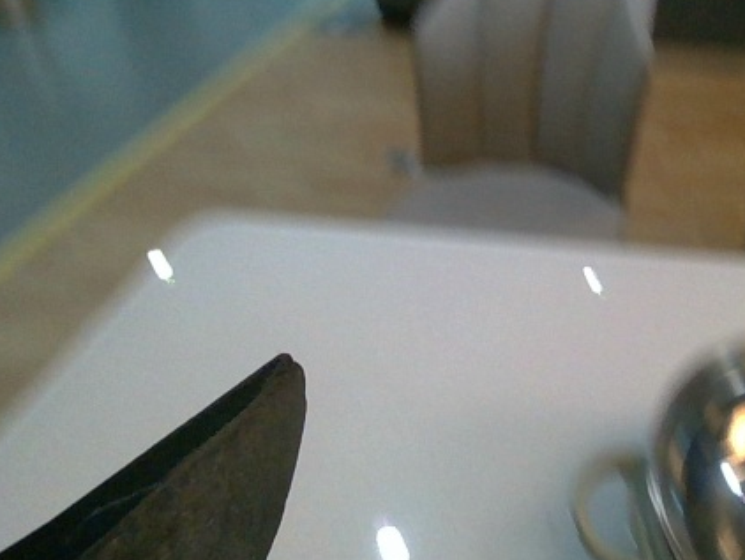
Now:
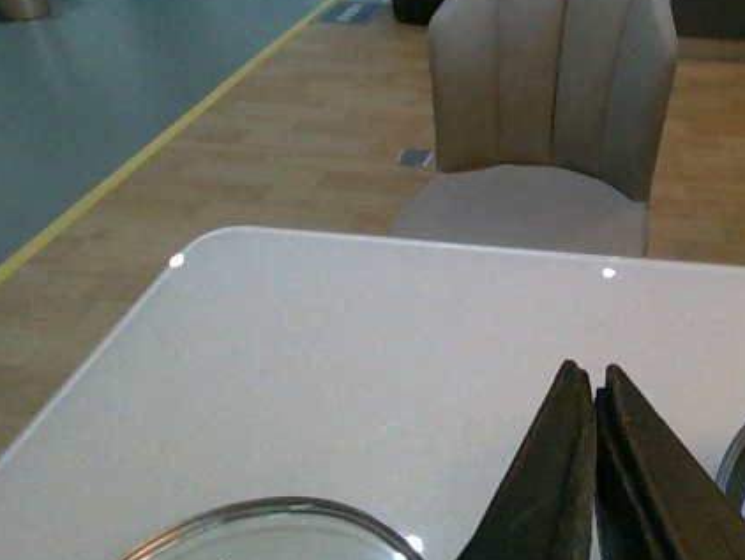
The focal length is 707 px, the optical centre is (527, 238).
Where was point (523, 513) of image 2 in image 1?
on the gripper
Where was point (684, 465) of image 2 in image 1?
on the gripper
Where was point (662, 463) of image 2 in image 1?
on the gripper
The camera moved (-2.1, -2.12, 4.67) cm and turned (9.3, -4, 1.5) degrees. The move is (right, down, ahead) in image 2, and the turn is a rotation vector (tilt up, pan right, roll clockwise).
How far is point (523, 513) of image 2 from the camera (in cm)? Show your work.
Match in image 1: it moves with the camera, so can't triangulate
Estimated depth ≈ 6.9 cm
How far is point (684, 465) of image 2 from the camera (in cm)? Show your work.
Match in image 1: it moves with the camera, so can't triangulate
Estimated depth ≈ 7.8 cm
